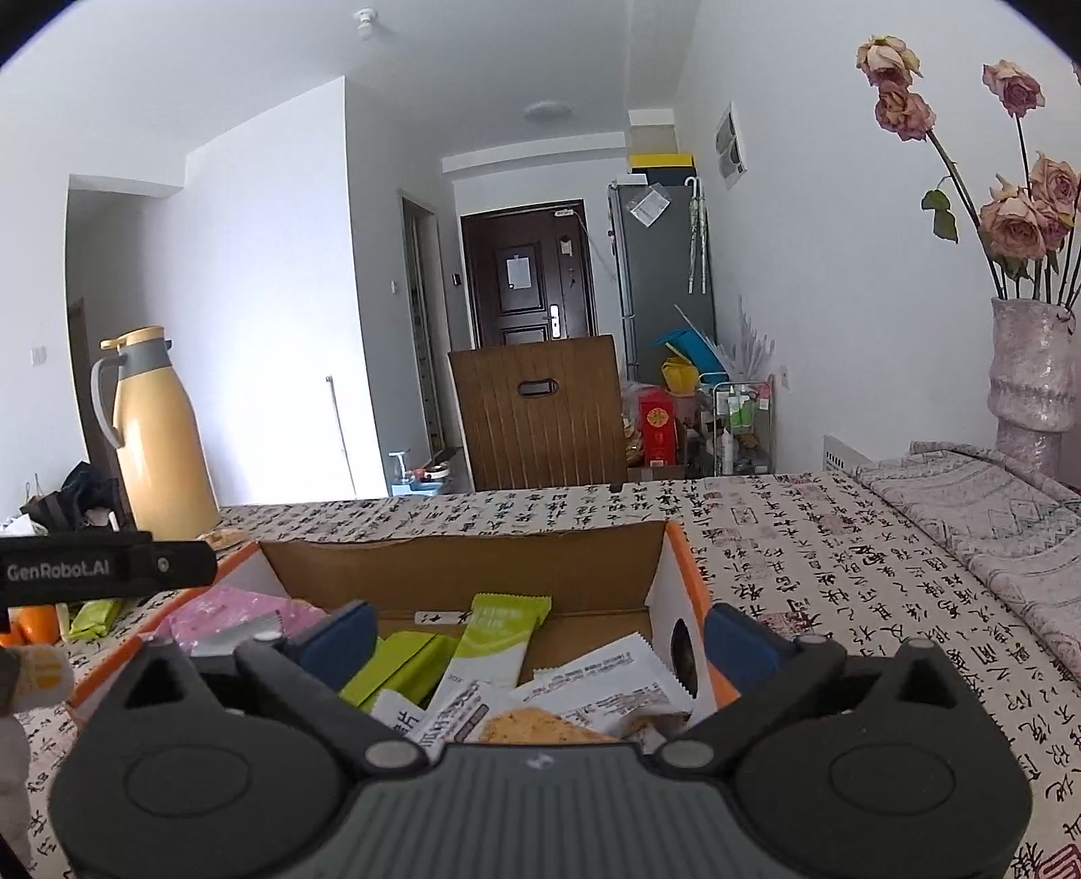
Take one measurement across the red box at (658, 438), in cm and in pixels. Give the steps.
Real size ≈ 29.2 cm
Opposite edges: (655, 389), (661, 466)
Apparent size = √((661 − 655)² + (466 − 389)²) = 77 px
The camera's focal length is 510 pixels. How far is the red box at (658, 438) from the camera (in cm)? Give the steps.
Depth = focal length × real size / apparent size = 510 × 29.2 / 77 = 193.4 cm
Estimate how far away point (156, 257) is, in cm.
249.4
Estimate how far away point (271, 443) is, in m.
2.824
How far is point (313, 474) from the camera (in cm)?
286.3
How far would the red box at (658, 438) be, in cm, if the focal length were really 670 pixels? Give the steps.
Depth = focal length × real size / apparent size = 670 × 29.2 / 77 = 254.1 cm
